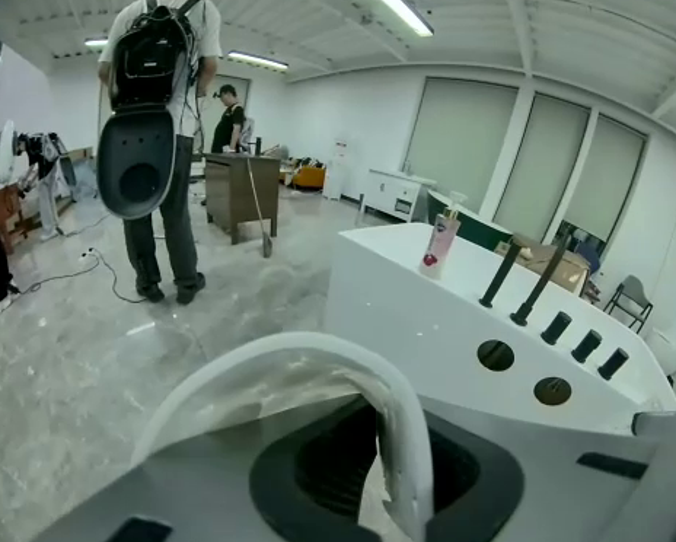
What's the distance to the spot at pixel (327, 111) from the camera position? I'd say 453.3 cm.
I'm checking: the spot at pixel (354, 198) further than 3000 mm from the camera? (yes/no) yes
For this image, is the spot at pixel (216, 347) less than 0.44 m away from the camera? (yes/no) no
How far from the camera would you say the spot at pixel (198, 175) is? The depth is 488.9 cm.
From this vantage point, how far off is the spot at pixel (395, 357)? It's roughly 78.3 cm from the lens.
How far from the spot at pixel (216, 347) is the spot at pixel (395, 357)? Around 82.5 cm, point to point.
